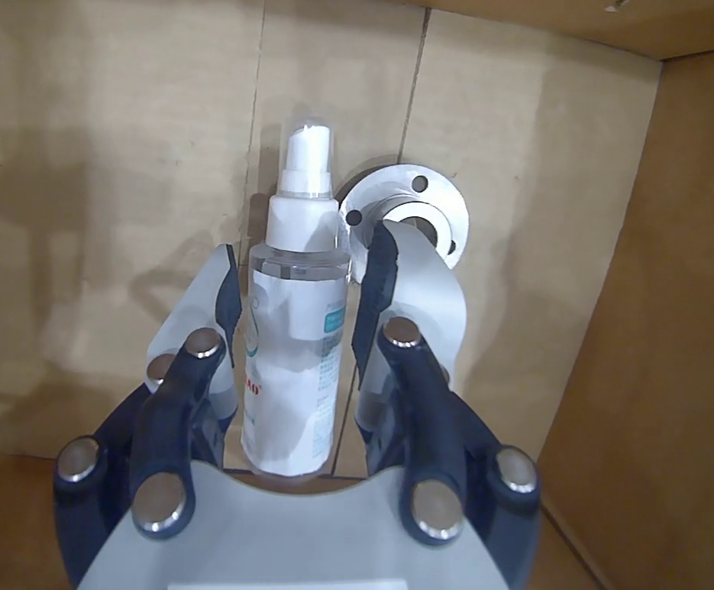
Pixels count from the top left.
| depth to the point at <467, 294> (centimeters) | 18 |
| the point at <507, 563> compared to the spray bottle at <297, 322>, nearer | point at <507, 563> |
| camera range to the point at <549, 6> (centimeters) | 12 |
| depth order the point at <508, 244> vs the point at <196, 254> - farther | point at <508, 244> |
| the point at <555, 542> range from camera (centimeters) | 20 |
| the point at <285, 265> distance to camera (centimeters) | 11 |
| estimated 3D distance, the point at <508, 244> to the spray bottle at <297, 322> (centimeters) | 11 |
